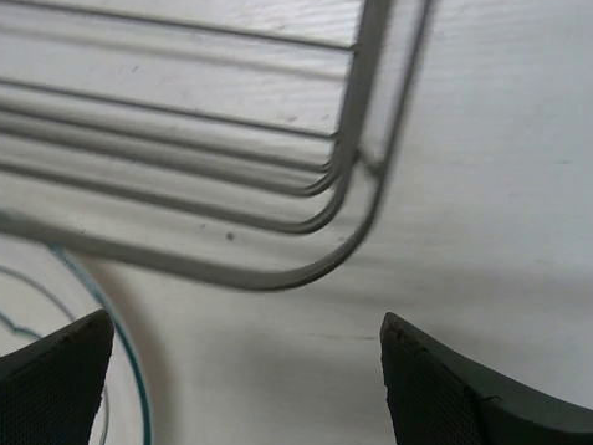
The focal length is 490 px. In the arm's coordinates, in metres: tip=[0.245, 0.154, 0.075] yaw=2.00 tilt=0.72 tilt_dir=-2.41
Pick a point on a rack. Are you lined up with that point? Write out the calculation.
Rack: pixel (235, 167)
Spot straight below the gripper: (288, 279)
Gap right in the image ≈ -0.024 m
Gap up in the image ≈ 0.047 m
Image right, in the arm's axes = (cos(yaw), sin(yaw)) = (cos(2.00), sin(2.00)) = (-0.416, 0.909)
Image up, in the arm's axes = (-sin(yaw), cos(yaw)) = (-0.909, -0.416)
Move = gap right · image right + gap up · image up = -0.024 · (-0.416, 0.909) + 0.047 · (-0.909, -0.416) = (-0.033, -0.041) m
New position = tip + move = (0.245, 0.154) + (-0.033, -0.041) = (0.212, 0.113) m
Length of the move = √((-0.033)² + (-0.041)²) = 0.053 m
Lined up (within 0.02 m)? 0.053 ≥ 0.02, so no
